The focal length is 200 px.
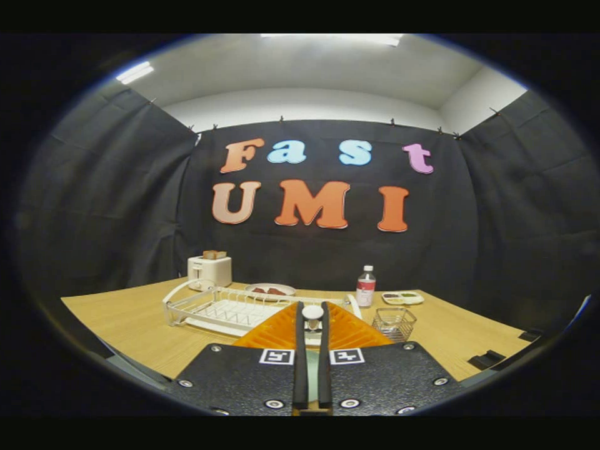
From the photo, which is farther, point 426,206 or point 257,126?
point 257,126

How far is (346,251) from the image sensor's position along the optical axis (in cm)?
87.4

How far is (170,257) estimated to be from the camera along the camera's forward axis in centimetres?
94.3

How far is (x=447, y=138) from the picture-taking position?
0.897 metres

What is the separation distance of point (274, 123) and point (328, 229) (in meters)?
0.770

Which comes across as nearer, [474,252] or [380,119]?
[474,252]

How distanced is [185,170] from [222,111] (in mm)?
863

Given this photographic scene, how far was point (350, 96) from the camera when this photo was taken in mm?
1383

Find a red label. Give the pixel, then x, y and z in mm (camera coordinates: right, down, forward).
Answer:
[365, 285], at (208, 220, 604)

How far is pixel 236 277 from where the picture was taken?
909 millimetres

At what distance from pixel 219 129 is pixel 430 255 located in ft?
4.765

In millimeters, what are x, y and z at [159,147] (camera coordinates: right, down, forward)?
(-778, -502, 853)

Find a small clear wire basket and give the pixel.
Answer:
[394,322]

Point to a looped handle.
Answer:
(177, 289)

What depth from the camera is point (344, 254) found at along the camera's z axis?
34.39 inches

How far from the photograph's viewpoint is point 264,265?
905mm

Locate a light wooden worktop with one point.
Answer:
[120,319]

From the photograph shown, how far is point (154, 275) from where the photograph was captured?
857mm

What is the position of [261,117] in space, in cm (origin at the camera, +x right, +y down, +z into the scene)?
(-30.6, -97.6, 138.4)

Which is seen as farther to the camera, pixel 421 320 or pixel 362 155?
pixel 362 155

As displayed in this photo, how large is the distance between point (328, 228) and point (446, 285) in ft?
2.260
